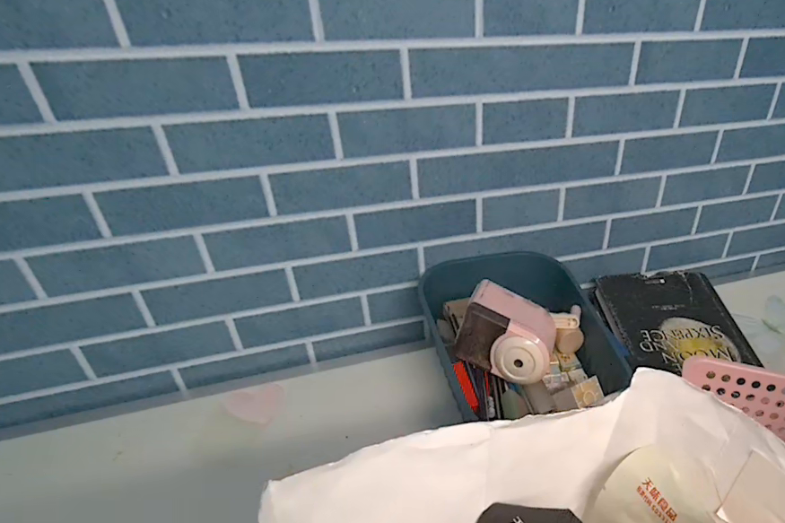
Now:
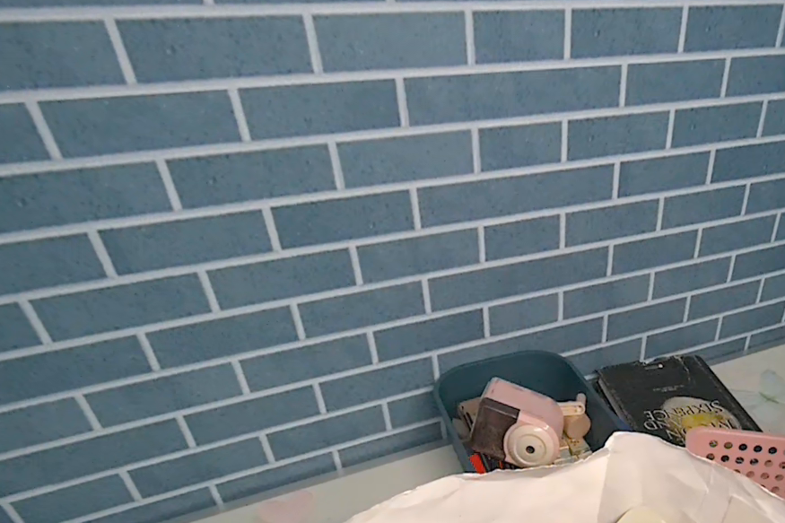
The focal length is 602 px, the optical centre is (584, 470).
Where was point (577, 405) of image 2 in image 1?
[571, 317]
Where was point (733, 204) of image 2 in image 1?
[760, 107]
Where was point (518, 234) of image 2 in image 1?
[521, 118]
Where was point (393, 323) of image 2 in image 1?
[376, 207]
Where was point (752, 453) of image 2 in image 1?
[749, 388]
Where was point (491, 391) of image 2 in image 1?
[480, 295]
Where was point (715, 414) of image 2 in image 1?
[714, 340]
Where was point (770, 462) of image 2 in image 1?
[766, 399]
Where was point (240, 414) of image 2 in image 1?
[204, 294]
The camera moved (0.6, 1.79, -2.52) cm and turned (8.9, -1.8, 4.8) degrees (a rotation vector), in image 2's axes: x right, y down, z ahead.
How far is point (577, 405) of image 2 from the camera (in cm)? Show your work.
Match in image 1: (571, 317)
Lens distortion: small, but non-square pixels can throw off triangulation
Depth by eye ≈ 63.0 cm
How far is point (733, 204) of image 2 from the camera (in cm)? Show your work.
Match in image 1: (760, 107)
Lens distortion: small, but non-square pixels can throw off triangulation
Depth by eye ≈ 73.7 cm
